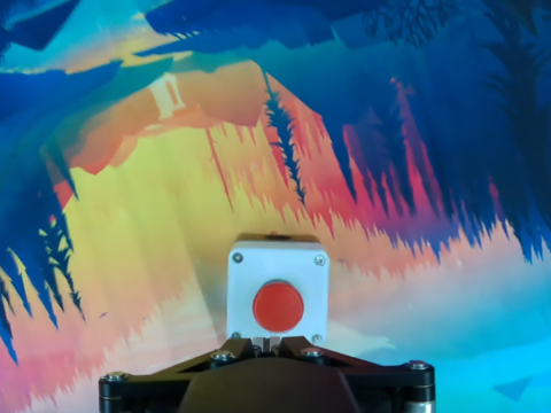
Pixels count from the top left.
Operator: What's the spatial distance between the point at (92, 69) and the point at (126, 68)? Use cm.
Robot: Just about 2.7 cm.
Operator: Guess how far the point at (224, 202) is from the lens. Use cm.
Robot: 42.5 cm from the camera.
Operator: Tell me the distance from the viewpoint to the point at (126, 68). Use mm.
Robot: I'd estimate 410 mm.
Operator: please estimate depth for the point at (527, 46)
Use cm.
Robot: 41.1 cm or so.
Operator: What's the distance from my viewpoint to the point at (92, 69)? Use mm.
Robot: Approximately 410 mm.
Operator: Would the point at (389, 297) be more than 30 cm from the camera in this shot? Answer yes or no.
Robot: yes
